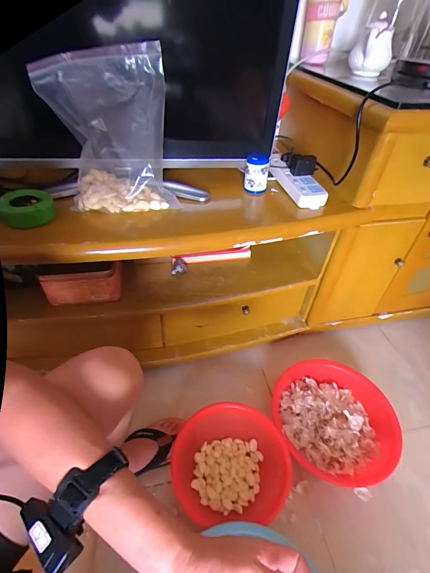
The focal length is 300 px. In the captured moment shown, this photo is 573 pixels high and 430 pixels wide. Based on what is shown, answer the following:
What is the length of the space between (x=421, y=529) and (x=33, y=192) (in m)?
1.136

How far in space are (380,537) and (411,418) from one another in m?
0.332

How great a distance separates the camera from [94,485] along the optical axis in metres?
0.296

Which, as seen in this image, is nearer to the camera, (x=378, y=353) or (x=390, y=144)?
(x=390, y=144)

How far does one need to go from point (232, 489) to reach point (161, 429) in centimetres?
22.5

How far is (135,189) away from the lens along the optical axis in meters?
0.643

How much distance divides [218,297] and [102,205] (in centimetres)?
35.5

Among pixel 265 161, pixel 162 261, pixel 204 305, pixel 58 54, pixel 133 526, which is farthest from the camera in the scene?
pixel 162 261

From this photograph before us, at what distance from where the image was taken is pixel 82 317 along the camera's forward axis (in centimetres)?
74.0

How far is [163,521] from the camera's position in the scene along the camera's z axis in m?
0.288

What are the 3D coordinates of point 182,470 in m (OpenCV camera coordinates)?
(-0.079, 0.454, 0.740)

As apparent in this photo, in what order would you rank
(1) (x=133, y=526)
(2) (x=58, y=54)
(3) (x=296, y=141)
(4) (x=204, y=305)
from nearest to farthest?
(1) (x=133, y=526)
(2) (x=58, y=54)
(4) (x=204, y=305)
(3) (x=296, y=141)

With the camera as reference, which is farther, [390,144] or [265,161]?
[265,161]

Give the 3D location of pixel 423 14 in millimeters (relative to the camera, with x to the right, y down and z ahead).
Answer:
(438, -572, 632)

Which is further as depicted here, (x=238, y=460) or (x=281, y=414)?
(x=281, y=414)

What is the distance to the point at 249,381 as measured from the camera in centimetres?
93.4

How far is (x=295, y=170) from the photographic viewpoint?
29.36 inches

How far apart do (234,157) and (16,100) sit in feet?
1.558

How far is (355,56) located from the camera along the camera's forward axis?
729 mm

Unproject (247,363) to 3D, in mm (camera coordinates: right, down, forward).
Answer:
(111, 261, 1019)

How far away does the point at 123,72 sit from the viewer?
581mm

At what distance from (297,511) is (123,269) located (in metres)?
0.766

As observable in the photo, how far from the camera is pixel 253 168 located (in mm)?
711
